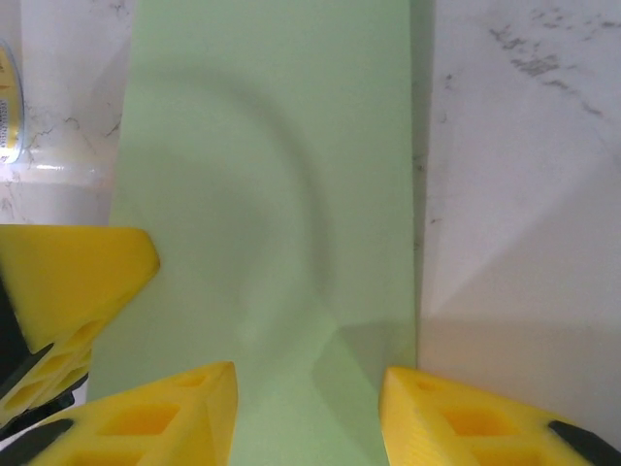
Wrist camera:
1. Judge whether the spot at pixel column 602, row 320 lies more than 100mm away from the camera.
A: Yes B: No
B: No
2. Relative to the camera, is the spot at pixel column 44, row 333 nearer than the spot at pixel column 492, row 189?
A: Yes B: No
B: No
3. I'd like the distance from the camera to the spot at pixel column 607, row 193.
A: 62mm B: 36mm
A: 62mm
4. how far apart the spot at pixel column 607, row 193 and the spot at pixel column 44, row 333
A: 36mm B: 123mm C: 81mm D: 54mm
B: 123mm
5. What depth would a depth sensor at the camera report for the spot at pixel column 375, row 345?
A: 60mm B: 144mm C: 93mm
C: 93mm
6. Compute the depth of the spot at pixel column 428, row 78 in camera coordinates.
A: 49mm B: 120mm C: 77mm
C: 77mm
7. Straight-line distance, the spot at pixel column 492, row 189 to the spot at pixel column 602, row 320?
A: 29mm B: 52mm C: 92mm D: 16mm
A: 29mm
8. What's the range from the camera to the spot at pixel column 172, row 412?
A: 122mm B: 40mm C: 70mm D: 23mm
C: 70mm
